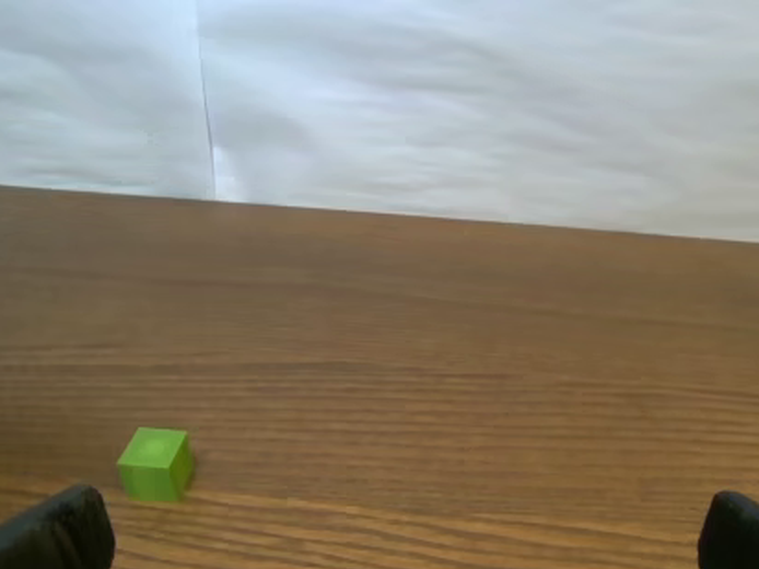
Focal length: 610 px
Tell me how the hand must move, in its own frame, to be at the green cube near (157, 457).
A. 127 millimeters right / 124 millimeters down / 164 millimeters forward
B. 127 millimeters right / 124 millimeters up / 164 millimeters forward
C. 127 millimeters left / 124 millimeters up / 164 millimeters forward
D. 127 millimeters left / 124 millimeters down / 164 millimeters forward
D

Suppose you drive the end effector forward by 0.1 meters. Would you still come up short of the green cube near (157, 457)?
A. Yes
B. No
A

